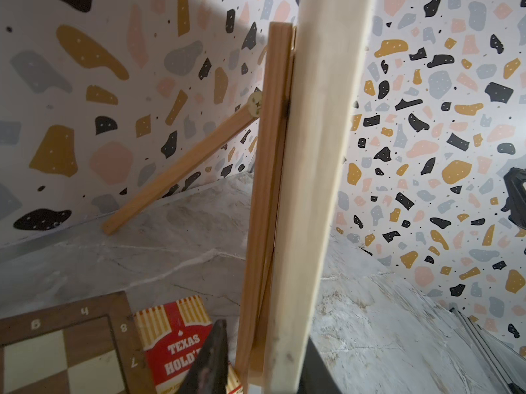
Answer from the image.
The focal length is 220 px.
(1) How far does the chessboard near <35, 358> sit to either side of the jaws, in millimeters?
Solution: left 134 mm
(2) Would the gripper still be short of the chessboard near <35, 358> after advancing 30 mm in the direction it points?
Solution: no
